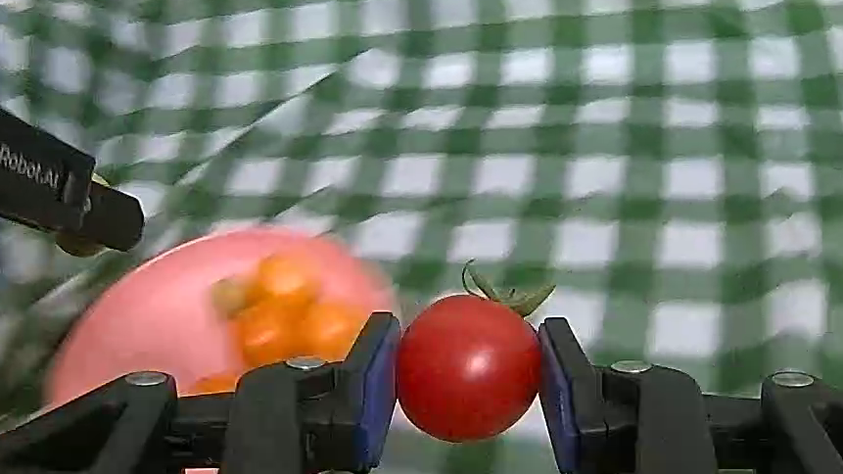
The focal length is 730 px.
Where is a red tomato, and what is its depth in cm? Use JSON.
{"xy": [469, 360], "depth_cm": 12.5}
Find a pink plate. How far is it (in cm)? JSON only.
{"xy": [160, 320], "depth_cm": 40.6}
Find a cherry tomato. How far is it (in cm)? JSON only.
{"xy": [262, 329], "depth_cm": 36.3}
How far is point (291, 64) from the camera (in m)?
0.59
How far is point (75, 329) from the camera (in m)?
0.41
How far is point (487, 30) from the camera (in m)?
0.57
